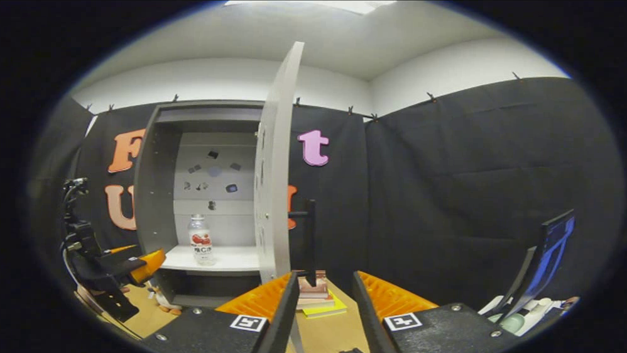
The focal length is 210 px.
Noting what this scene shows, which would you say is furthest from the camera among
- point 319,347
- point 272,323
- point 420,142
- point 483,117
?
point 420,142

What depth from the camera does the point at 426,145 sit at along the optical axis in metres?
1.057

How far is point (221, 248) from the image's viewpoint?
0.760 m

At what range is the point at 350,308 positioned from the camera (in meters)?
0.696

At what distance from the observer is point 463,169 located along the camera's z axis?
838 millimetres

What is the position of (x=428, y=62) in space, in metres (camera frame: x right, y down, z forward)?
(1.062, -1.296, 1.407)

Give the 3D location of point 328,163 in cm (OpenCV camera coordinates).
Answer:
(9.8, -9.2, 128.0)

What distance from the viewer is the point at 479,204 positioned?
2.396 ft

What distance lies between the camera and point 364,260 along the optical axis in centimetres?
123.3

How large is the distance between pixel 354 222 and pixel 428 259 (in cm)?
54.6

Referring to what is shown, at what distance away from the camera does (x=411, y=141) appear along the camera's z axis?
3.777ft

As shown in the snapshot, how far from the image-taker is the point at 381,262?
115.6 cm

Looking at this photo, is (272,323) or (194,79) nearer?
(272,323)

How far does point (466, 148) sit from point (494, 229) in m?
0.498

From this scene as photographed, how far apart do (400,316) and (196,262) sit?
71.6 centimetres

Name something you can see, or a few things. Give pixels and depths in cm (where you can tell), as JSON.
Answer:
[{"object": "wooden table", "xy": [322, 338], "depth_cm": 48.2}, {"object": "stand", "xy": [517, 280]}, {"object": "door", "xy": [276, 174], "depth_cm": 15.1}, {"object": "bottle", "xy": [201, 238], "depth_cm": 50.7}]

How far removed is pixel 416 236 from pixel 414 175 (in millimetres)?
416

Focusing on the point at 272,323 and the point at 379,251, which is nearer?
the point at 272,323
